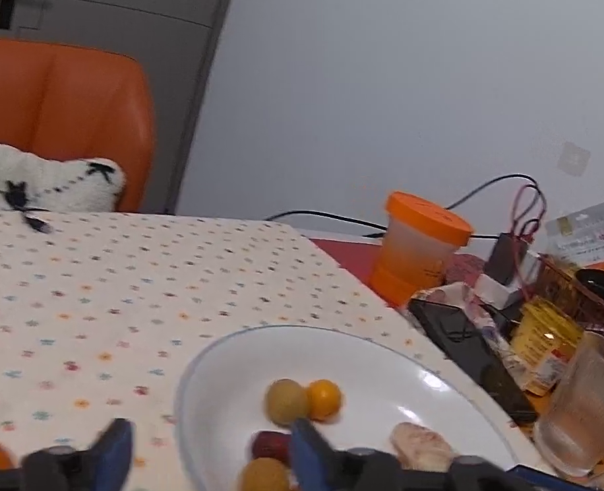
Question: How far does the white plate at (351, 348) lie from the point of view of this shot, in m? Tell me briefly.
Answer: Along the camera's viewing axis, the white plate at (351, 348) is 0.331 meters out.

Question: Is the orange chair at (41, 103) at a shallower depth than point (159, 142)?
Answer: Yes.

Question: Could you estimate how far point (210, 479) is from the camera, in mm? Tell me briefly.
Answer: Point (210, 479) sits 193 millimeters from the camera.

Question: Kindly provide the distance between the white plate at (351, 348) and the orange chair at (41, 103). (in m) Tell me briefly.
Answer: Going straight from the white plate at (351, 348) to the orange chair at (41, 103) covers 0.787 meters.

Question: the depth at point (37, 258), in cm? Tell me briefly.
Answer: Point (37, 258) appears at a camera distance of 36.8 centimeters.

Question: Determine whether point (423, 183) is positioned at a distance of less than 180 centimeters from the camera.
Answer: Yes.

